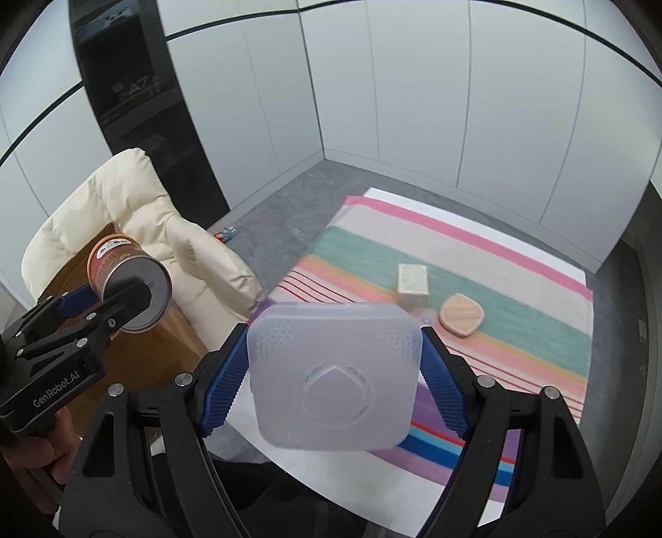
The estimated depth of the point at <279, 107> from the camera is 118 cm.
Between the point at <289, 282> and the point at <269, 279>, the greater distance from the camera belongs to the point at <269, 279>.
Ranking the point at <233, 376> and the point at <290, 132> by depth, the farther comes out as the point at <290, 132>.
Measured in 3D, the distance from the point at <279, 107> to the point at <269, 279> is 92 cm.
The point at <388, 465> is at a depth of 23 cm.
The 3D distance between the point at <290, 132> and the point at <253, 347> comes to 146 cm.
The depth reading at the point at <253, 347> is 10 cm.
